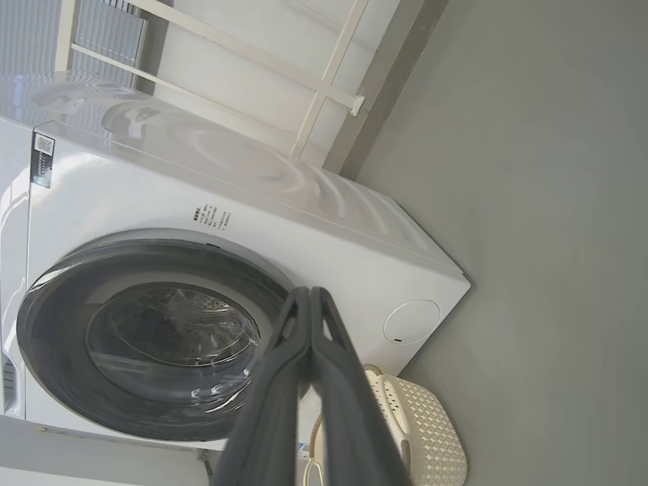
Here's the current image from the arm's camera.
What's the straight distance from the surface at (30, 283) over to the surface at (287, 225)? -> It's about 37.1 centimeters.
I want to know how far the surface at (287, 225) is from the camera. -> It's 46.9 centimeters away.
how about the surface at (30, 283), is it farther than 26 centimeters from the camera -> yes
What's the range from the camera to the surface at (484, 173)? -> About 67.9 centimeters from the camera.
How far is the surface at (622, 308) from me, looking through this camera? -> I'd estimate 40.2 centimeters.
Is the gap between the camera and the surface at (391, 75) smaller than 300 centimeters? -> yes
